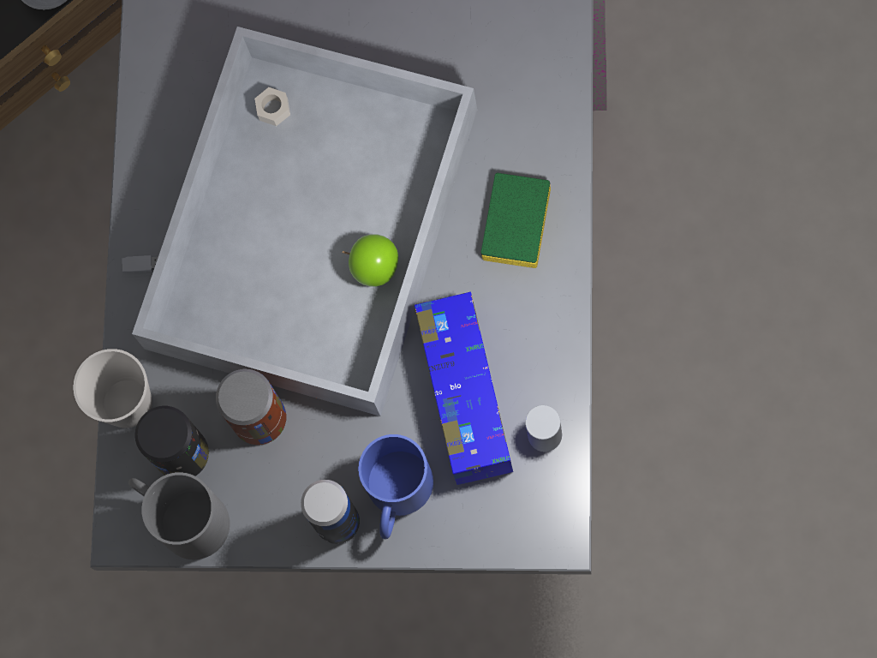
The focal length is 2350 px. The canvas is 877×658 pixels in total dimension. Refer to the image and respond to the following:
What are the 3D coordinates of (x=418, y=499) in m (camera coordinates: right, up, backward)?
(-0.023, -0.198, -2.721)

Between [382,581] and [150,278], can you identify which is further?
[382,581]

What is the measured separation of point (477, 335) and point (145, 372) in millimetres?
389

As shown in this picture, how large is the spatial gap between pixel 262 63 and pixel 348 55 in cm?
10.7

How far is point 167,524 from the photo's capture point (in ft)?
9.124

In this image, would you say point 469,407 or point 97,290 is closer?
point 469,407

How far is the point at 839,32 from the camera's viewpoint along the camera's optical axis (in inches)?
152.43

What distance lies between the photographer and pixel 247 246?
286.0cm

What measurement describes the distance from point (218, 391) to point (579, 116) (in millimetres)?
567

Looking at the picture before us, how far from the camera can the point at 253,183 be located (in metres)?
2.879

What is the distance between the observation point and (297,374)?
274.1cm

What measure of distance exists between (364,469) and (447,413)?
117mm

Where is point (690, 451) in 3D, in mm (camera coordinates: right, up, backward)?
(399, -194, -3718)

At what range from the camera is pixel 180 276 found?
285.7 cm

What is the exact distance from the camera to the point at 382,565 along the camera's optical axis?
275.3cm

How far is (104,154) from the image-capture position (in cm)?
391.7
